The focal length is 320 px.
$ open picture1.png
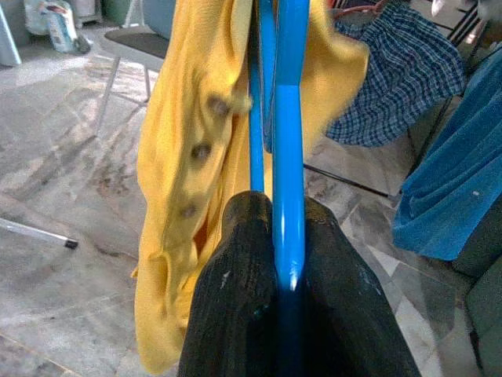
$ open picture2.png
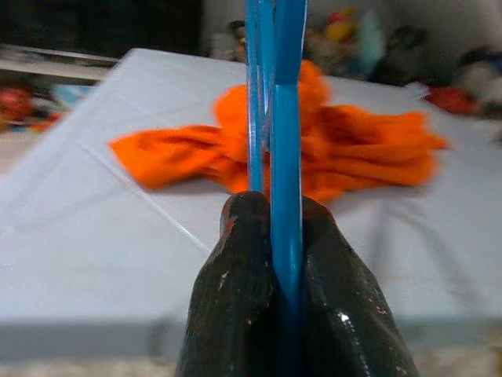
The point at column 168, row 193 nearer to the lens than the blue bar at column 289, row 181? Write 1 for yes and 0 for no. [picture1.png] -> 0
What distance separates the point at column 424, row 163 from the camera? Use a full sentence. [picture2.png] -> The depth of the point at column 424, row 163 is 42.2 cm.
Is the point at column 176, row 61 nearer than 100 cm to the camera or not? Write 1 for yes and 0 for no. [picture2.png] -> 1
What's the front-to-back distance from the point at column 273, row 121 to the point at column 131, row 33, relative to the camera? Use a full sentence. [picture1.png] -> The extra depth of the point at column 131, row 33 over the point at column 273, row 121 is 105.8 cm.
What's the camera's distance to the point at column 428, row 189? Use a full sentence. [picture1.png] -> The picture puts the point at column 428, row 189 at a depth of 102.1 cm.
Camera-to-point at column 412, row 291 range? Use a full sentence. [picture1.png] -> The point at column 412, row 291 has a depth from the camera of 112.2 cm.
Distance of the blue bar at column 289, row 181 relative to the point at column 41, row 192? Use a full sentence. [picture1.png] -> Taking depth into account, the point at column 41, row 192 and the blue bar at column 289, row 181 are 115.0 cm apart.
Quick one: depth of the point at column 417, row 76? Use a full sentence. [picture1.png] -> The depth of the point at column 417, row 76 is 75.2 cm.
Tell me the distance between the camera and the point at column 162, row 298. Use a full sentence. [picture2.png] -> The depth of the point at column 162, row 298 is 19.0 cm.
